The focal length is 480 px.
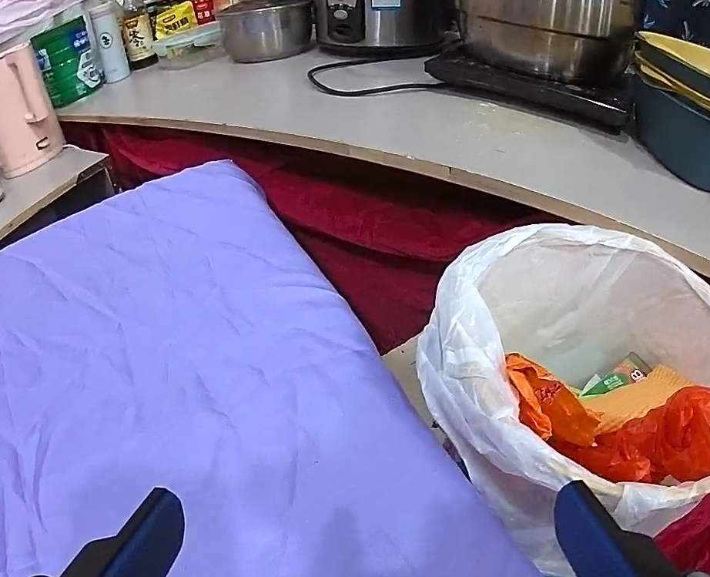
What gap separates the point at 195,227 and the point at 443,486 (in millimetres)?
340

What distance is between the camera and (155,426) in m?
0.280

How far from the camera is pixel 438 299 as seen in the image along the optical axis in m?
0.312

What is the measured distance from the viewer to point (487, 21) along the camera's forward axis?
530 millimetres

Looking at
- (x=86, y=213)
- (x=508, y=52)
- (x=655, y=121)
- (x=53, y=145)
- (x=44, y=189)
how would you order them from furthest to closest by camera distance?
1. (x=53, y=145)
2. (x=44, y=189)
3. (x=508, y=52)
4. (x=86, y=213)
5. (x=655, y=121)

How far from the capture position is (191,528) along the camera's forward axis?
22.8 centimetres

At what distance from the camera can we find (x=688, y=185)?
434mm

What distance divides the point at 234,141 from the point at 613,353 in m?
0.567

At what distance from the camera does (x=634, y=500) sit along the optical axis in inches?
7.71

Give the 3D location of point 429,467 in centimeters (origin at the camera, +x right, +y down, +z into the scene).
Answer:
(4.3, 10.3, 25.7)

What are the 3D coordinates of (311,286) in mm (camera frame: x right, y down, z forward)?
(-35, -2, 378)

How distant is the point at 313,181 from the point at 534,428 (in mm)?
481

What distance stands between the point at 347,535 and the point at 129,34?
1107 millimetres

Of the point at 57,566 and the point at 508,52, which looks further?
the point at 508,52

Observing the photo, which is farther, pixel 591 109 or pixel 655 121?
pixel 591 109

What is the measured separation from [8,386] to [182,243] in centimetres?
20.9

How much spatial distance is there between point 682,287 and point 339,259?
0.457m

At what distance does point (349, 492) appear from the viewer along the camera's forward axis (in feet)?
0.809

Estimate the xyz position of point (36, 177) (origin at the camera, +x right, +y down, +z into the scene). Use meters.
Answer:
(-0.569, -0.219, 0.698)

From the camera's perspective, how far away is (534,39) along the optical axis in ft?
1.671

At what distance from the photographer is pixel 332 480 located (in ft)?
0.827

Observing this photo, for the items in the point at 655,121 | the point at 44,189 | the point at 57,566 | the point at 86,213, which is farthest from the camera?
the point at 44,189
